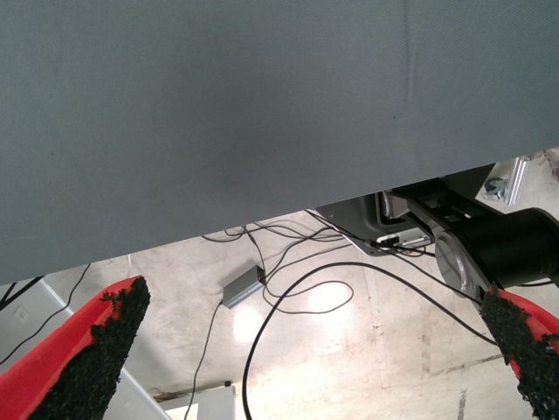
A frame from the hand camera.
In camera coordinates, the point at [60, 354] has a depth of 6.6 centimetres.
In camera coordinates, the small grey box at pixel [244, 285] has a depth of 149.6 centimetres.
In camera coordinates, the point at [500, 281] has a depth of 55.0 centimetres.
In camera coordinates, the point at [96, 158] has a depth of 24.9 centimetres.
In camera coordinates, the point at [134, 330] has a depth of 8.8 centimetres.
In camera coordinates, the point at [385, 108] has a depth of 25.6 centimetres.
